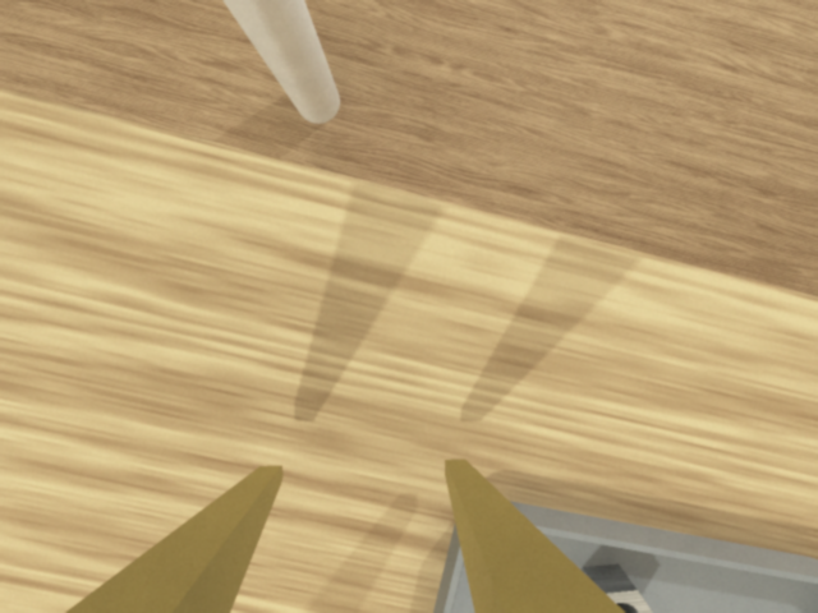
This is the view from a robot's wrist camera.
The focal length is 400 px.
Q: Estimate the gripper-frame move that brings the fingertips to the nut. Roughly is fine.
A: Right 10 cm; down 5 cm; back 0 cm
Q: how far left-right is the spot at 676,476 relative to the hand
Roughly is fine.
A: Right 13 cm
Q: Up or down in my own frame, to aim at the spot at 676,476?
A: Down
Q: How far back from the lens is the spot at 53,249? Roughly is fine.
A: 15 cm
Q: sideways offset the spot at 170,318 vs gripper
Roughly is fine.
A: Left 7 cm
